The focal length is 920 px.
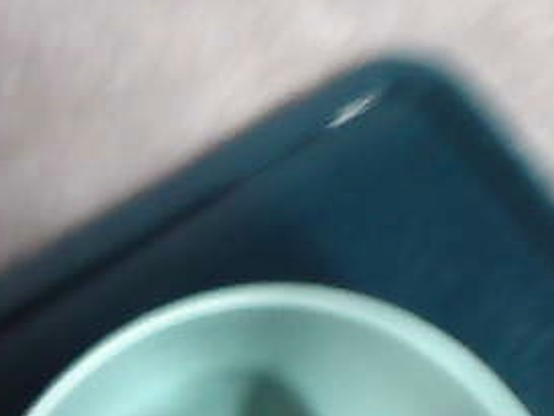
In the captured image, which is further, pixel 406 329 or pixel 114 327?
pixel 114 327

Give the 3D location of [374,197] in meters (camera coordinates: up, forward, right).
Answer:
(0.003, 0.269, 0.029)

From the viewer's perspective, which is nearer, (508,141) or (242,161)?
(242,161)

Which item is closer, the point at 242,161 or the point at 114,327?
the point at 114,327

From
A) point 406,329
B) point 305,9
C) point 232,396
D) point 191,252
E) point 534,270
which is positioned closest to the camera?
point 406,329

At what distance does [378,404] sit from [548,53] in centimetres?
15.3

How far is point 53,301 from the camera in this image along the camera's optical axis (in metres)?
0.237

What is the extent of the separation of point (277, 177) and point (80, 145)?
0.055 m

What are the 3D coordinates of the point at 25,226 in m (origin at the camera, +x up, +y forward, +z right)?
(-0.005, 0.246, -0.066)

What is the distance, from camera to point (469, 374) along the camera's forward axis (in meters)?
0.196

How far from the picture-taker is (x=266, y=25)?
0.948ft

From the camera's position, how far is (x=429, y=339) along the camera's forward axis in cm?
19.8

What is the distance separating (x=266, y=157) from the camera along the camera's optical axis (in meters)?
0.267

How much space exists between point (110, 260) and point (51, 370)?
3.3 centimetres

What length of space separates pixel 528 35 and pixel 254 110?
0.102 meters

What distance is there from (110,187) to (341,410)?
9.0cm

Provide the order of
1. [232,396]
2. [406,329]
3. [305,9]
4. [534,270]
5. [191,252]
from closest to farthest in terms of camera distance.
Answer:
[406,329] < [232,396] < [191,252] < [534,270] < [305,9]

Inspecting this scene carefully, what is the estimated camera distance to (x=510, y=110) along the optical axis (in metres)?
0.297

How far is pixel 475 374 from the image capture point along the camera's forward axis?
197mm

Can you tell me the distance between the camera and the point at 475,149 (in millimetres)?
284

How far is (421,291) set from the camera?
261mm

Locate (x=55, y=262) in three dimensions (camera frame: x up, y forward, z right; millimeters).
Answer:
(-14, 240, -57)
